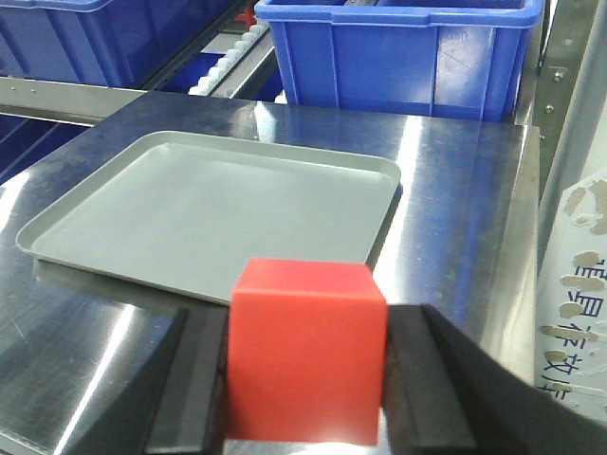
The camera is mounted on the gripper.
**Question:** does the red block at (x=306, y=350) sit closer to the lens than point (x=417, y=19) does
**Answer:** yes

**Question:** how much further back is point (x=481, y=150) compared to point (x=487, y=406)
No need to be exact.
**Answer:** 48 centimeters

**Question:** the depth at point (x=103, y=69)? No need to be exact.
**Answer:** 79 centimeters

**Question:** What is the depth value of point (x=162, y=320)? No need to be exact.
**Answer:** 40 centimeters

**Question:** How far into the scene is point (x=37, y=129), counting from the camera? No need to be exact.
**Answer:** 144 centimeters

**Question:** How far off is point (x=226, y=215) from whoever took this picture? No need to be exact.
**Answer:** 50 centimeters

